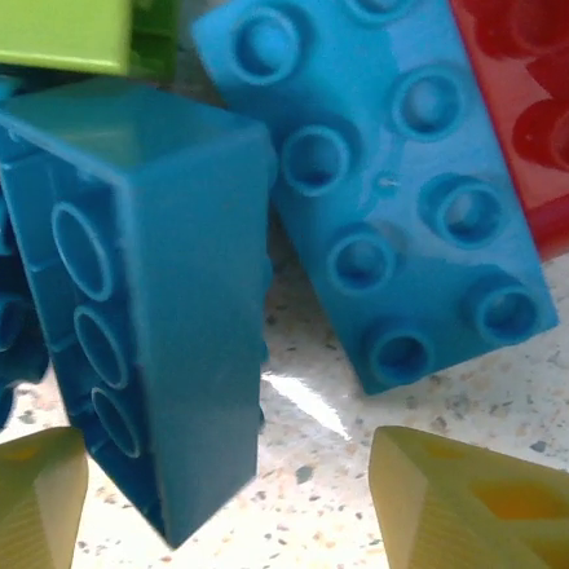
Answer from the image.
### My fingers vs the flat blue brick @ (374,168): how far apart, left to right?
0.020 m right.

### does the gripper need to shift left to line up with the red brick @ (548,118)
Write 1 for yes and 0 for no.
0

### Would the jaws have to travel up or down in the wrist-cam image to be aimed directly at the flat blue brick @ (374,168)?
Up.

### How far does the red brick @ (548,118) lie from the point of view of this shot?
0.066 m.

